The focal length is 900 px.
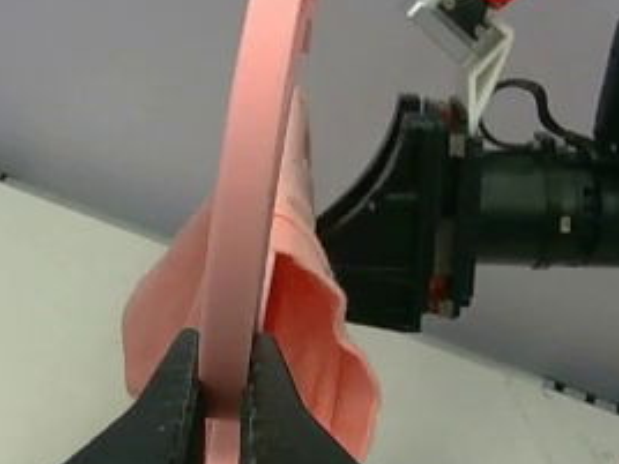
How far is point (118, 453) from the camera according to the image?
0.310 ft

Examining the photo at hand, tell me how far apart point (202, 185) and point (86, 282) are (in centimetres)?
15.1

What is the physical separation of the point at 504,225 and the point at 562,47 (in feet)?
1.069

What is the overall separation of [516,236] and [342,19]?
1.231 feet

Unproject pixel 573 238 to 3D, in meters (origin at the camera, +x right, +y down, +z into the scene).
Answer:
(0.119, 0.003, 0.413)

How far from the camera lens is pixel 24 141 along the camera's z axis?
95.0 centimetres

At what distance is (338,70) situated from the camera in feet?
2.529

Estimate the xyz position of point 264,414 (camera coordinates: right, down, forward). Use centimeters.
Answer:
(-0.6, 2.2, 11.0)

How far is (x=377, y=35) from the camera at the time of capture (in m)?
0.739

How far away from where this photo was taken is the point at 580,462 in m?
0.777

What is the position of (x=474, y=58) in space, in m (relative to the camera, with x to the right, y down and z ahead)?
(0.073, -0.077, 0.406)

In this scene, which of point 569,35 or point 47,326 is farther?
point 47,326

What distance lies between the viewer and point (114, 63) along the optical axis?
84.9cm

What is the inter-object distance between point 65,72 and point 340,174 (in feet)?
0.952

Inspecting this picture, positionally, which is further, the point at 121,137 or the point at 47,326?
the point at 121,137

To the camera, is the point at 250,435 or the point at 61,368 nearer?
the point at 250,435

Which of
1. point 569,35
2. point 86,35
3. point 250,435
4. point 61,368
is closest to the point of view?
point 250,435

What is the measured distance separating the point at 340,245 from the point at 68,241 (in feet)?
1.703

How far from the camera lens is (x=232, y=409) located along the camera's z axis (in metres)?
0.129

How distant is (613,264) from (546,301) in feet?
1.398

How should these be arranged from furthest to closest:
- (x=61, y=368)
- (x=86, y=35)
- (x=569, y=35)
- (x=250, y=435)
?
1. (x=86, y=35)
2. (x=61, y=368)
3. (x=569, y=35)
4. (x=250, y=435)

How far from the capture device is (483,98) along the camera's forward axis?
1.350 ft

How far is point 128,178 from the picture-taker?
929 mm
